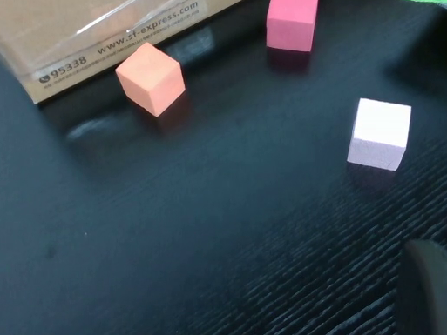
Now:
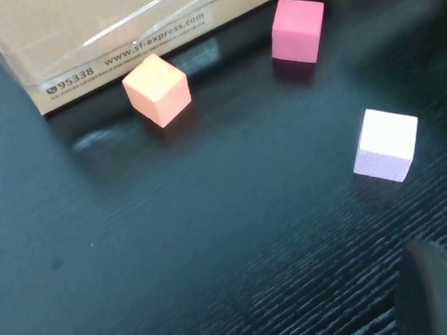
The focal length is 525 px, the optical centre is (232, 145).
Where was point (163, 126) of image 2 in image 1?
[157, 115]
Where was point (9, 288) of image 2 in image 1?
[3, 277]
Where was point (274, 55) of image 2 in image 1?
[268, 44]
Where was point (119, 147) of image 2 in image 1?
[113, 136]
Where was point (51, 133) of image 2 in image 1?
[45, 122]
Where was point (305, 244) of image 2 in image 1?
[298, 233]
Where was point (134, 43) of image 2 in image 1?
[128, 32]
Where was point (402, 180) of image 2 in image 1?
[395, 169]
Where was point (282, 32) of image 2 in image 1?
[277, 21]
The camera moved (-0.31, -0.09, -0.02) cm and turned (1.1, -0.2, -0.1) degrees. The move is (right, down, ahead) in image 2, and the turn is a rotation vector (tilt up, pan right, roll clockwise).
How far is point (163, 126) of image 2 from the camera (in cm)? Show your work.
Match in image 1: (157, 115)
Lens distortion: small
Corrected for the turn = (157, 115) rotated by (-1.1, 0.2, 0.1) degrees = (159, 125)
Parallax in x = 159 - 163 = -4 px, too small to triangulate
Depth by eye ≈ 43.4 cm
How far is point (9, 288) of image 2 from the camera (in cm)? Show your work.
Match in image 1: (3, 277)
Lens distortion: small
Corrected for the turn = (3, 277) rotated by (-1.1, 0.2, 0.1) degrees = (4, 287)
Parallax in x = 4 - 9 = -5 px, too small to triangulate
Depth by eye ≈ 37.2 cm
